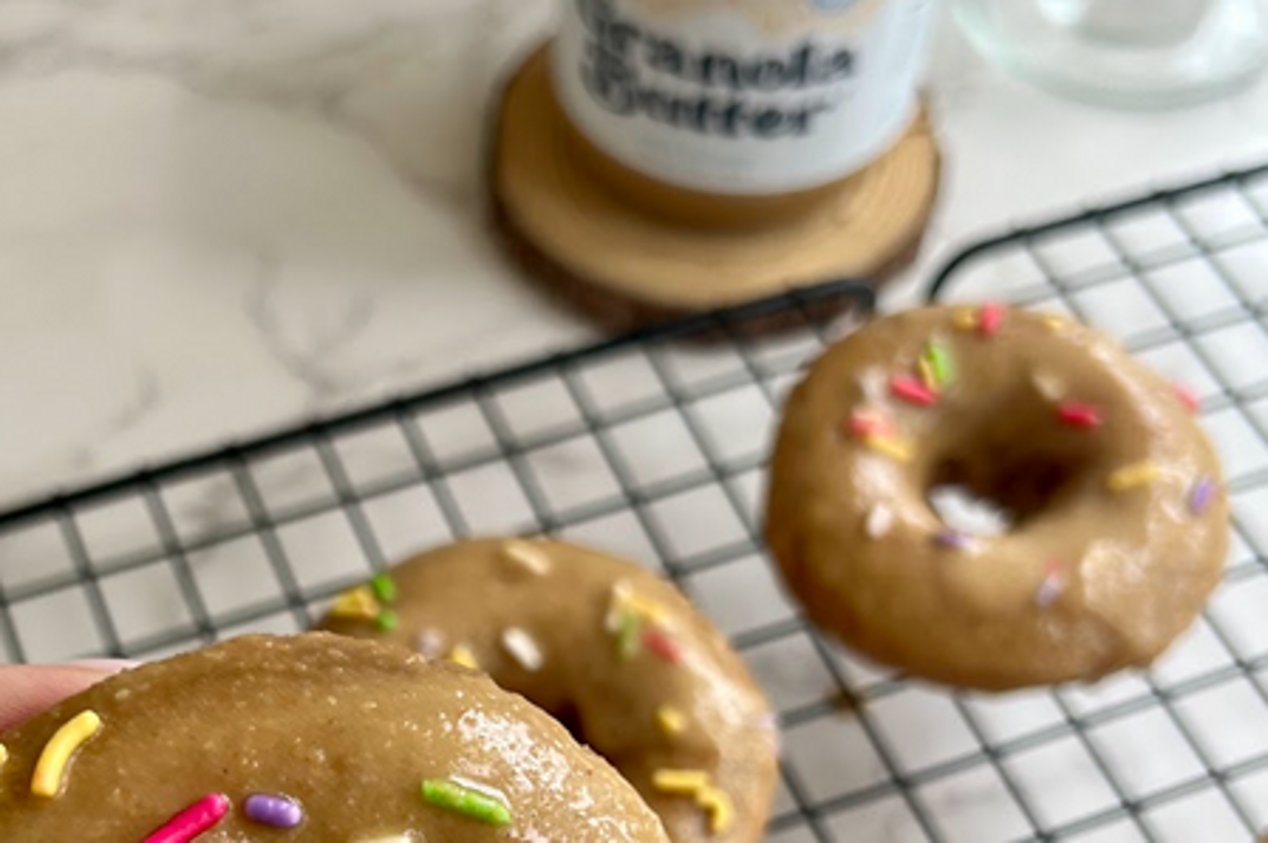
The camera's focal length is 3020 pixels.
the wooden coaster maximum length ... 75mm
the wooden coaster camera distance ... 536mm
